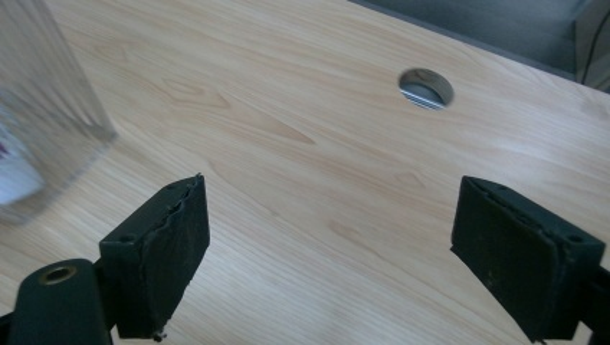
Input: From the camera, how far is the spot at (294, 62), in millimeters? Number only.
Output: 272
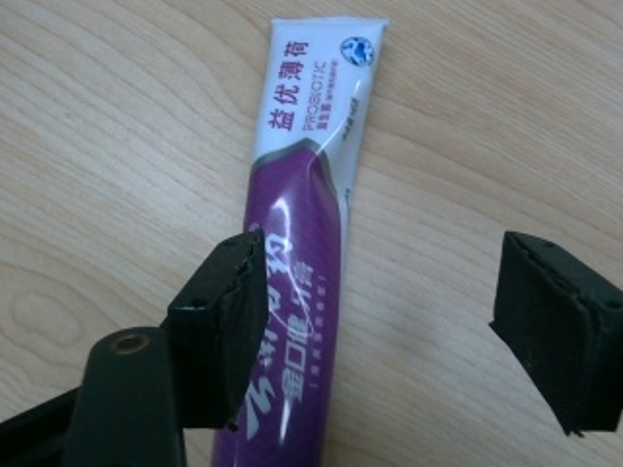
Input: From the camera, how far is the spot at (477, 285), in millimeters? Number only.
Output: 145
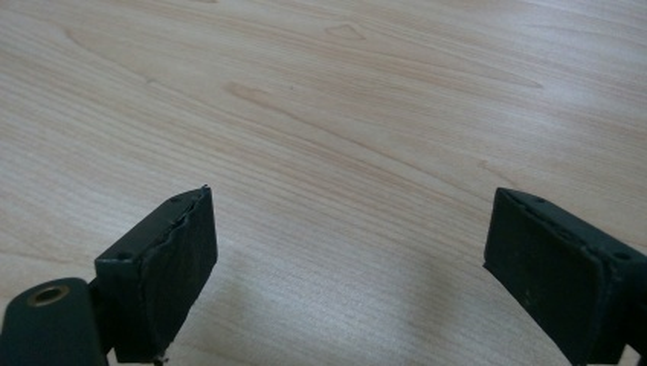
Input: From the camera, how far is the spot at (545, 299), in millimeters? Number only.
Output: 75
